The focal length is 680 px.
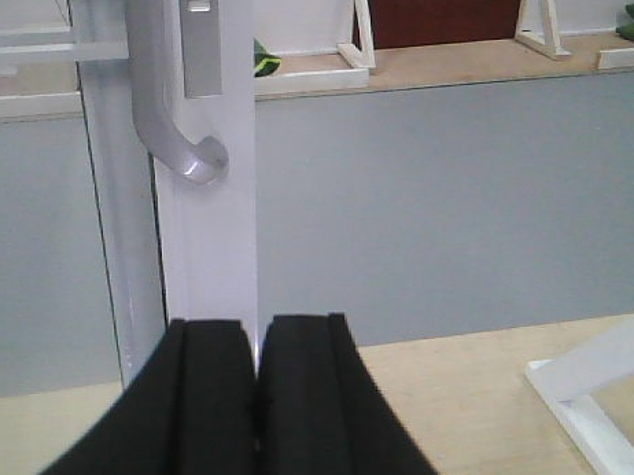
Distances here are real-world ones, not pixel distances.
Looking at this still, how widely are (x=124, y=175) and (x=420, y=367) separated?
1.031m

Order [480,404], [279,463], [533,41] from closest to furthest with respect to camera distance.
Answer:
[279,463]
[480,404]
[533,41]

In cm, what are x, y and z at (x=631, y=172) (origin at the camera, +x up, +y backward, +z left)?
(21.0, -225.8, -98.5)

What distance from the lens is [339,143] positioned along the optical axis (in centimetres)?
239.6

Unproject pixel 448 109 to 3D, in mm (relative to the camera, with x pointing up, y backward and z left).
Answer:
(505, -2705, -508)

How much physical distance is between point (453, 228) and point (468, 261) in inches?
6.61

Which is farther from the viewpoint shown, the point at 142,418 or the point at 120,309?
the point at 120,309

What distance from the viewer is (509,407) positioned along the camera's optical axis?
134.2cm

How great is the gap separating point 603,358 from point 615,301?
538 mm

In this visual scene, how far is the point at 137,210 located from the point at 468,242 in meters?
1.451

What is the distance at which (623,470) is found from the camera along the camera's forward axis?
1.188 metres

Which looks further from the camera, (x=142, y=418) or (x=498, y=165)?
(x=498, y=165)

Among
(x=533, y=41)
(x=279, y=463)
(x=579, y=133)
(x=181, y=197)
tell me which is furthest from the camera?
(x=533, y=41)

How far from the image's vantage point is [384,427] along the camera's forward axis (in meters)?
0.089

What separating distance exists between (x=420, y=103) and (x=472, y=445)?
1.743 meters

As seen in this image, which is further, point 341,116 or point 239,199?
point 341,116

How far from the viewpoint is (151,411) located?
88mm

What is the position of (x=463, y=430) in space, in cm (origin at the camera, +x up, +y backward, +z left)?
(-34.4, -128.5, -25.7)

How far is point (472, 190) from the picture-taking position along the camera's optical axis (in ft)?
6.975

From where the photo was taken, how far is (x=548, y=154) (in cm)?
235.7

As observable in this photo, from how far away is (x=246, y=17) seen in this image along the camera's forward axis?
46.1 centimetres

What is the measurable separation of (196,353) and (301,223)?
182.6cm

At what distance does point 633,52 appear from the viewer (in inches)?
122.18
